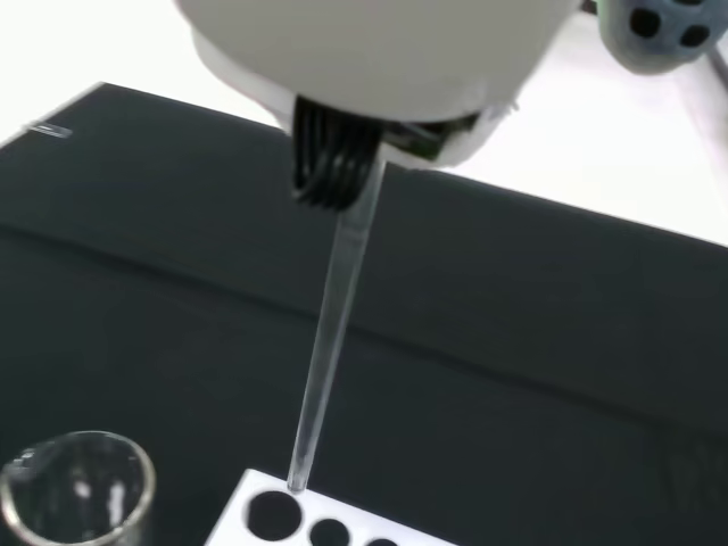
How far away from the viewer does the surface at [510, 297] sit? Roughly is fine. 69 centimeters
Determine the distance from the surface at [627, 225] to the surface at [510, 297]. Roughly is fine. 25 centimeters
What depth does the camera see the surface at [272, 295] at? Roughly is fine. 63 centimeters
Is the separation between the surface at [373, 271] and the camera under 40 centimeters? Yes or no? no
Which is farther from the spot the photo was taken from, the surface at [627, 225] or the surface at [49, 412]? the surface at [627, 225]
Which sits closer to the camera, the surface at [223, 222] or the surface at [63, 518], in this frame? the surface at [63, 518]
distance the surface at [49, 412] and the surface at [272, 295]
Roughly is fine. 21 centimeters
